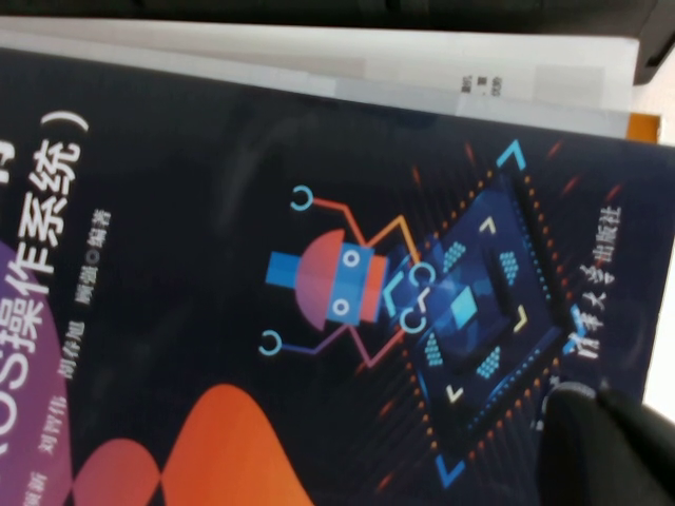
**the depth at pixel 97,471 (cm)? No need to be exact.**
around 17 cm

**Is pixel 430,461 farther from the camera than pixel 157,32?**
no

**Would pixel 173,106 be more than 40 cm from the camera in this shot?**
no

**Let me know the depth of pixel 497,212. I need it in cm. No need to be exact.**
around 16 cm

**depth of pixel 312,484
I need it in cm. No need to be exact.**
around 16 cm

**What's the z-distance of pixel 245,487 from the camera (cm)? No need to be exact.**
around 16 cm

